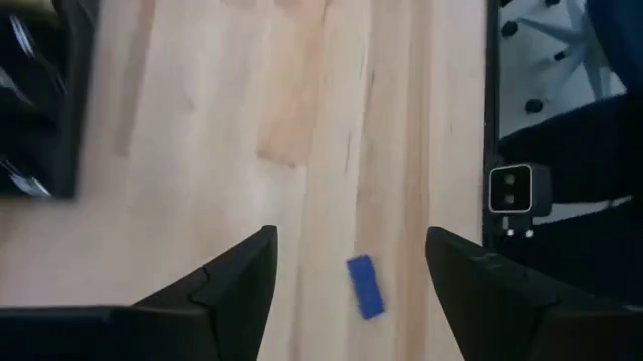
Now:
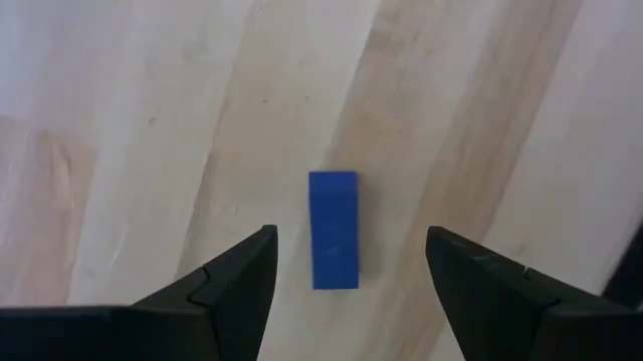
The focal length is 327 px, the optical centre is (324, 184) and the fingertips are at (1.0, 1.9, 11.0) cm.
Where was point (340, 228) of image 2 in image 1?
[368, 284]
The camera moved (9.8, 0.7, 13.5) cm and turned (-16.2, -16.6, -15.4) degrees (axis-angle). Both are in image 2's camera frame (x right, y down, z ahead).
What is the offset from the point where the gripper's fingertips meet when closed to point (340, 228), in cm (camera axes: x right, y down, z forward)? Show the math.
Same point in image 1: (368, 284)
Lens distortion: small
Without the rotation = (368, 284) rotated by (16.2, 16.6, 15.4) degrees = (448, 214)
Shift in x = 448 - 340 = 108 px
Pixels from centre = 448 - 324 = 124 px
Depth = (focal length * move right - pixels from centre * move ahead) / shift = (327 * 9.8 - 124 * 13.5) / 108 = (3204.6 - 1674) / 108 = 1530.6 / 108 = 14.2 cm
Right of the camera = (x - centre x) * depth / focal length = (340 - 324) * 14.2 / 327 = 0.7 cm
Down from the camera = (y - centre y) * depth / focal length = (228 - 184) * 14.2 / 327 = 1.9 cm
From the fingertips = (right, down, depth) - fingertips = (0.7, 1.9, 14.2) - (1.0, 1.9, 11.0) = (-0.3, 0.0, 3.2) cm
Between the fingers? no
